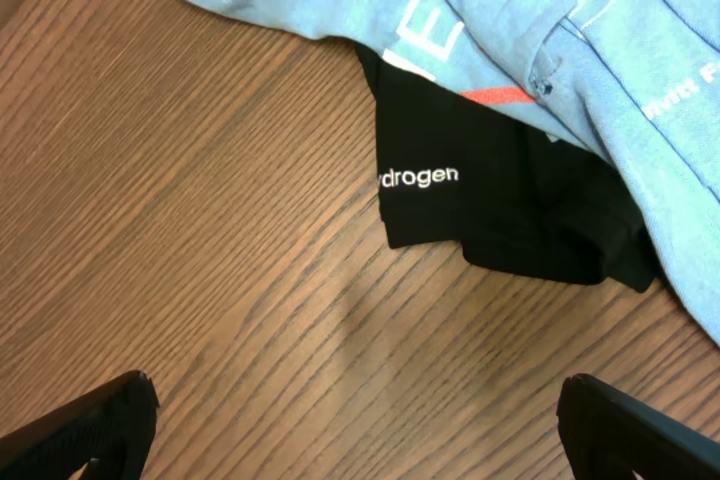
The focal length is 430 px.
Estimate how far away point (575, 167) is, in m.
0.202
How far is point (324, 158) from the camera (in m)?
0.244
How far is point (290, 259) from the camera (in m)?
0.244
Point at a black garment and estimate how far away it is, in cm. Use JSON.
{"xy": [527, 199], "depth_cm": 21.2}
